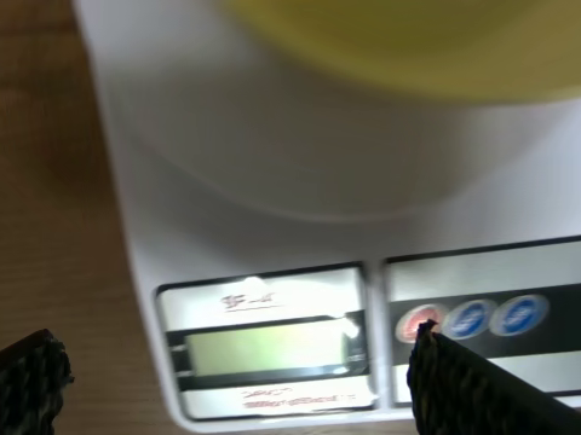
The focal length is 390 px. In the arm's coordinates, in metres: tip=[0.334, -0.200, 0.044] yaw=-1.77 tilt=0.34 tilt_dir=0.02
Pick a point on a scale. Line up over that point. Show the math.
Scale: pixel (288, 289)
Where the gripper would land: (244, 310)
Error right in the picture ≈ 0.014 m
Error up in the picture ≈ 0.007 m
Picture right, in the arm's axes = (cos(yaw), sin(yaw)) = (cos(-1.77), sin(-1.77)) = (-0.198, -0.980)
Picture up, in the arm's axes = (-sin(yaw), cos(yaw)) = (0.980, -0.198)
Move = error right × picture right + error up × picture up = 0.014 × (-0.198, -0.980) + 0.007 × (0.980, -0.198) = (0.004, -0.015) m
Goal = tip + move = (0.334, -0.200) + (0.004, -0.015) = (0.338, -0.215) m
Length of the move = √(0.004² + (-0.015)²) = 0.016 m
Lined up before the move (within 0.02 m)? 0.016 < 0.02, so yes
